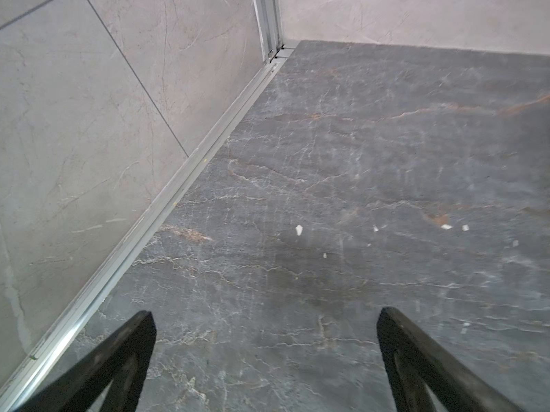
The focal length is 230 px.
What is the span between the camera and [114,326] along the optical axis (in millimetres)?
214

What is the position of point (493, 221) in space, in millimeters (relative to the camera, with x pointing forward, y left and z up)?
(207, -188, -13)

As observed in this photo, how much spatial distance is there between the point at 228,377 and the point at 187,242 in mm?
123

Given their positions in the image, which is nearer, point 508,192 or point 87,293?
point 508,192

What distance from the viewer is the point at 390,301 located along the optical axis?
0.624 ft

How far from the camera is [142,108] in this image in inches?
11.25

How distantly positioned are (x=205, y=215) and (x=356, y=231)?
0.528ft

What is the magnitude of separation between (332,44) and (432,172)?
0.280m

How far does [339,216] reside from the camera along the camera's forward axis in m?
0.233

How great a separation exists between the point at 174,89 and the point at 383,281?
33.8 cm

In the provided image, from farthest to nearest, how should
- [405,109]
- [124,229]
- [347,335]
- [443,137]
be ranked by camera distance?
[124,229] → [405,109] → [443,137] → [347,335]

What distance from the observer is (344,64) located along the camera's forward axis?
355 millimetres

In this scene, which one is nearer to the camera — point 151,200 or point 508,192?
point 508,192

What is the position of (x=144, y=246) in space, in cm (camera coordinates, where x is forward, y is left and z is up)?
(25.3, 14.6, -4.2)

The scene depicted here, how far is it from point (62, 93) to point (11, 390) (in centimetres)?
28.4

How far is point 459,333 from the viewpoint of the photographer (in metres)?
0.174

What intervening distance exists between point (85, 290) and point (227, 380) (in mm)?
226

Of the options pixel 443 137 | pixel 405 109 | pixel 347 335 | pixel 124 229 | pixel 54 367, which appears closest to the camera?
pixel 347 335

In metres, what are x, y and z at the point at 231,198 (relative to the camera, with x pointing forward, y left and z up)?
(0.265, 0.051, 0.009)

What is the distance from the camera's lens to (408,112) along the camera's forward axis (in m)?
0.284

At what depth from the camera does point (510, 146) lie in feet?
0.786

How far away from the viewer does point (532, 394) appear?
154 millimetres

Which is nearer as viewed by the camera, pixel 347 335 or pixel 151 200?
pixel 347 335
